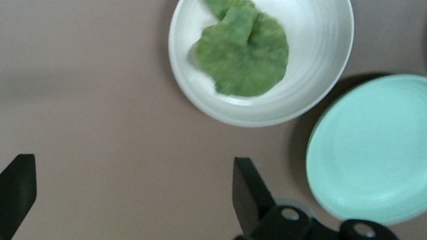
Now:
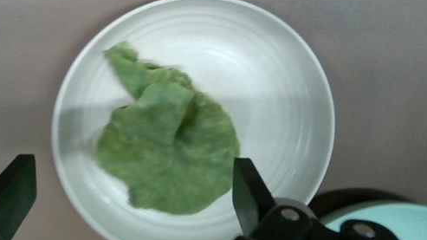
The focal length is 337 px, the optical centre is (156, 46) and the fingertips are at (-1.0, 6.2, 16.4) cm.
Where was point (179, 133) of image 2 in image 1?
[249, 40]
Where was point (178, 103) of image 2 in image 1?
[249, 19]
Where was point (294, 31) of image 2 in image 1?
out of view
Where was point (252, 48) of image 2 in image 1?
out of view
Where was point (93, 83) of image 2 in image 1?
[188, 12]
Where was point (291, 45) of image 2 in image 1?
out of view
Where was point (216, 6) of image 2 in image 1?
out of view
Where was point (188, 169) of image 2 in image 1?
[256, 63]
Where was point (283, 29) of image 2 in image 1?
out of view
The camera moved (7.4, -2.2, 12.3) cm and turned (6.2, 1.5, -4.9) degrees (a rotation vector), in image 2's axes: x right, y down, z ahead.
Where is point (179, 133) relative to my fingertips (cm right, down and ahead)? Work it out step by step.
Match in image 1: (249, 40)
Lens distortion: small
With the camera's turn undone = (249, 40) rotated by (-6.2, -1.5, 4.9) degrees = (239, 84)
Disparity in x = 239 − 179 = 60 px
Pixels from centre = 239 − 156 = 83 px
Depth = (focal length × move right − pixels from centre × move ahead) ÷ disparity = (337 × 7.4 − 83 × 12.3) ÷ 60 = (2493.8 − 1020.9) ÷ 60 = 1472.9 ÷ 60 = 24.5 cm
Right of the camera = (x − centre x) × depth ÷ focal length = (179 − 156) × 24.5 ÷ 337 = 1.7 cm
Down from the camera = (y − centre y) × depth ÷ focal length = (133 − 46) × 24.5 ÷ 337 = 6.3 cm
From the fingertips = (right, down, depth) − fingertips = (1.7, 6.3, 24.5) − (-1.0, 6.2, 16.4) = (2.7, 0.1, 8.1) cm
Between the fingers? no
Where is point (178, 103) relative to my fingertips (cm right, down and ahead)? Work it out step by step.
Match in image 1: (249, 19)
Lens distortion: small
With the camera's turn undone = (249, 19) rotated by (-6.2, -1.5, 4.9) degrees = (240, 63)
Disparity in x = 240 − 178 = 62 px
Pixels from centre = 240 − 156 = 84 px
Depth = (focal length × move right − pixels from centre × move ahead) ÷ disparity = (337 × 7.4 − 84 × 12.3) ÷ 62 = (2493.8 − 1033.2) ÷ 62 = 1460.6 ÷ 62 = 23.6 cm
Right of the camera = (x − centre x) × depth ÷ focal length = (178 − 156) × 23.6 ÷ 337 = 1.5 cm
Down from the camera = (y − centre y) × depth ÷ focal length = (103 − 46) × 23.6 ÷ 337 = 4.0 cm
From the fingertips = (right, down, depth) − fingertips = (1.5, 4.0, 23.6) − (-1.0, 6.2, 16.4) = (2.5, -2.2, 7.2) cm
Between the fingers? no
